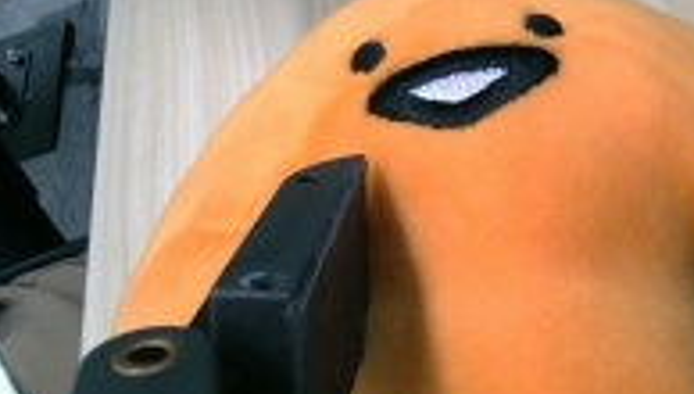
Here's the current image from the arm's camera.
Is the point at (80, 69) or is the point at (660, 80) the farther one from the camera?
Answer:
the point at (80, 69)
Give me the depth of the point at (649, 248).
Answer:
~9.7cm
Quick check: how far is the point at (649, 248) from the point at (345, 205)?
Answer:
~4.0cm
The point at (660, 80) and the point at (667, 191): distance?
Answer:
~2.5cm
Could you check if the point at (581, 223) is closer to the camera than 15cm? Return a boolean.
Answer:
true
Estimate depth: the point at (667, 191).
Answer:
~10.3cm
How far apart are the point at (80, 69) and the point at (581, 223) in real space, point to point?
Answer:
~141.9cm
Along the viewing direction, how far away is the point at (277, 205)?
Answer:
~9.1cm
